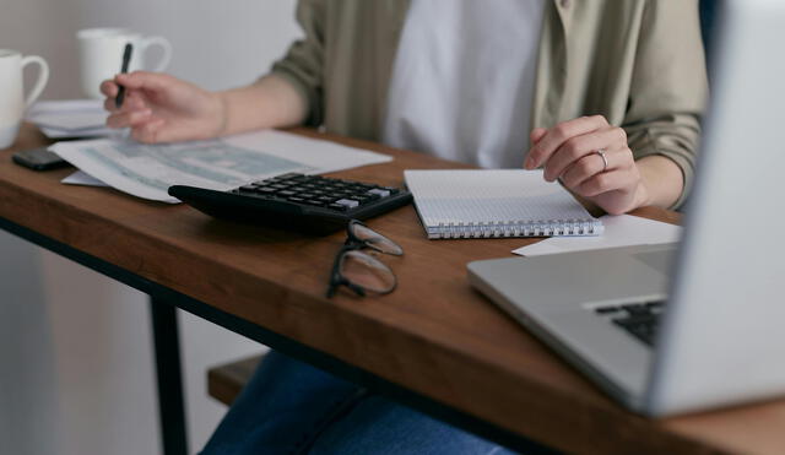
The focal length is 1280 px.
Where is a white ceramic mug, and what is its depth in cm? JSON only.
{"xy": [111, 55], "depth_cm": 150.7}
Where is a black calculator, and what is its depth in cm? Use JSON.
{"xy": [297, 202], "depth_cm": 107.1}
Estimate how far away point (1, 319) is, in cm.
176.5
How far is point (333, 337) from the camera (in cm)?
93.4
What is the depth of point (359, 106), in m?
1.649
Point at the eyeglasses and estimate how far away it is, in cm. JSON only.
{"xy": [363, 263], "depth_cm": 99.5}
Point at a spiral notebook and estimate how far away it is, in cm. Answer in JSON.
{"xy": [494, 204], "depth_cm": 113.2}
